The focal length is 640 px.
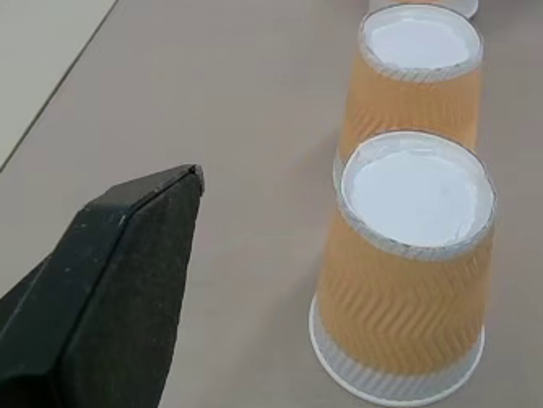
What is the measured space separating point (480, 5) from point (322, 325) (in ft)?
0.895

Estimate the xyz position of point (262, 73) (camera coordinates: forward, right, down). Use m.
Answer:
(0.372, -0.005, -0.076)

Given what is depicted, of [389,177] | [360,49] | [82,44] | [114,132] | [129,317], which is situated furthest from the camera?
[82,44]

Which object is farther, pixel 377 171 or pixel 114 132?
pixel 114 132

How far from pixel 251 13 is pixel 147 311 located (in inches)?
14.07

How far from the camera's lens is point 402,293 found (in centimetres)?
19.6

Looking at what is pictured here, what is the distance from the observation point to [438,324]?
8.10 inches

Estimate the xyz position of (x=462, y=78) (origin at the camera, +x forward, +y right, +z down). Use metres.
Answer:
(0.245, 0.076, -0.050)

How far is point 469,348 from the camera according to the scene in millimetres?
229

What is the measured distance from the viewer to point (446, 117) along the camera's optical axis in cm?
25.3

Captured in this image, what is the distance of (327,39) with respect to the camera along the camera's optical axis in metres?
0.391

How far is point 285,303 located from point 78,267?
20.4cm

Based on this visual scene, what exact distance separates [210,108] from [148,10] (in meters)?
0.108

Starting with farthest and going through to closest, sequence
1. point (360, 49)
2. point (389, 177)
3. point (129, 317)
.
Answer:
point (360, 49), point (389, 177), point (129, 317)

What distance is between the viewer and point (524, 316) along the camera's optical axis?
25.8cm

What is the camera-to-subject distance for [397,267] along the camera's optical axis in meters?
0.190

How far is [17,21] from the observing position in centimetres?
41.7

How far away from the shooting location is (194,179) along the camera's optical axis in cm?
10.6

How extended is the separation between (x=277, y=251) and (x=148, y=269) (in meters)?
0.207

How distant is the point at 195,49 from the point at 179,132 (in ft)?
0.238

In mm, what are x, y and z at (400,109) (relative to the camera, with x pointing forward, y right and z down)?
(249, 51, -38)

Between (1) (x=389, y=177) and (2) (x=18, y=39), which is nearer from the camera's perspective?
(1) (x=389, y=177)

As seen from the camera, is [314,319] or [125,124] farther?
[125,124]
